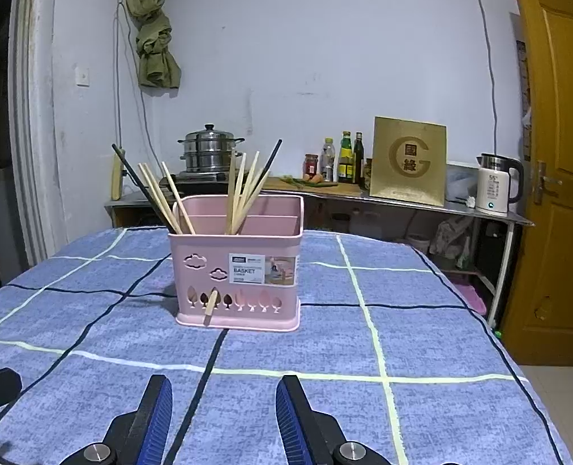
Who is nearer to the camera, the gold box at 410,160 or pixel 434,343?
pixel 434,343
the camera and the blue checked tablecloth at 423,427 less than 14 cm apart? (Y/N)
N.
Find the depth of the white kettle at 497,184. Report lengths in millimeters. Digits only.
1199
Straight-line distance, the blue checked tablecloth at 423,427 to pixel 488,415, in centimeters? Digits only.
7.2
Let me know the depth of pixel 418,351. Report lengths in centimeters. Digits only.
34.4
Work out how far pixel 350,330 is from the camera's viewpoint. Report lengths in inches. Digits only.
14.9
